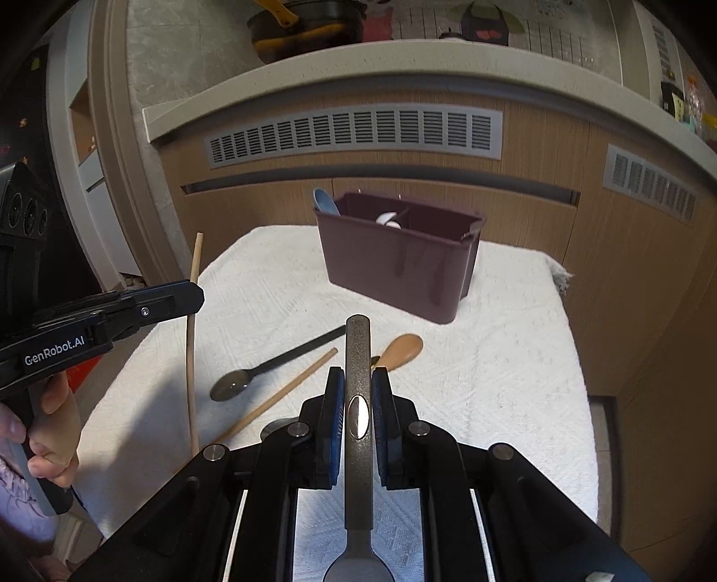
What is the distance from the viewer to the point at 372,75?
12.51 inches

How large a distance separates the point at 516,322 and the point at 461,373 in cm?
10.7

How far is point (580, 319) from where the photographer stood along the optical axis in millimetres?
447

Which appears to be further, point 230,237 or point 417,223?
point 230,237

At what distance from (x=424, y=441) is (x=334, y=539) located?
0.146m

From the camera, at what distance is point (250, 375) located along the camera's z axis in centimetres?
25.8

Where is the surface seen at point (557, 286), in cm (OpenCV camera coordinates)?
(37.3, -3.2, 41.6)

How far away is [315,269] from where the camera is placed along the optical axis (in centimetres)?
39.8

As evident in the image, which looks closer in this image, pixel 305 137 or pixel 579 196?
pixel 579 196

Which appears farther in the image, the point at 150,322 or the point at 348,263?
the point at 348,263

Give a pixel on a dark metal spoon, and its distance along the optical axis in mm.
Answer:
(357, 358), 120 mm

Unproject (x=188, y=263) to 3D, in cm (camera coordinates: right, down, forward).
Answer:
(-51.1, -12.3, 72.1)

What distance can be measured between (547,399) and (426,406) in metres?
0.121

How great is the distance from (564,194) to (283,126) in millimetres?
503

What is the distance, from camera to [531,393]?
213mm

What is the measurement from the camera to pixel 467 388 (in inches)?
9.01

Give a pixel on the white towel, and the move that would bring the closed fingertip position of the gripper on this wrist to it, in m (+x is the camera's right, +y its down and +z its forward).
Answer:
(516, 358), offset (0.162, 0.020, 0.117)

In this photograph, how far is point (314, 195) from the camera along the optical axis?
0.297 meters

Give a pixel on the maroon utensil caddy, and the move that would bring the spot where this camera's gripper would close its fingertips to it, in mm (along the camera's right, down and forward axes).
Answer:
(403, 260), offset (46, -80, 143)

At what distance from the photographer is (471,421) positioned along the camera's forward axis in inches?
8.02
